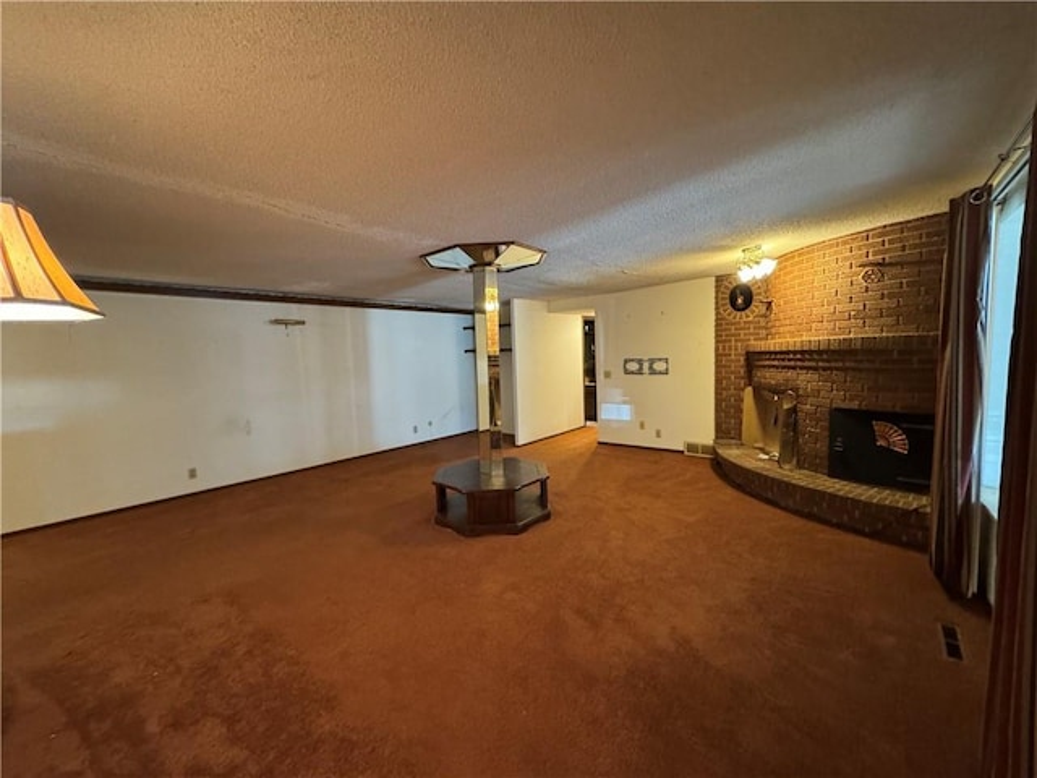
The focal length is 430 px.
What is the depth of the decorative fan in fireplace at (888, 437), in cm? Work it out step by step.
Edges: (872, 429), (909, 442)
True size: about 28.4 cm
Apparent size = sqrt((909 - 872)^2 + (442 - 429)^2) = 39 px
Distance = focal length * true size / apparent size = 430 * 28.4 / 39 = 313.1 cm
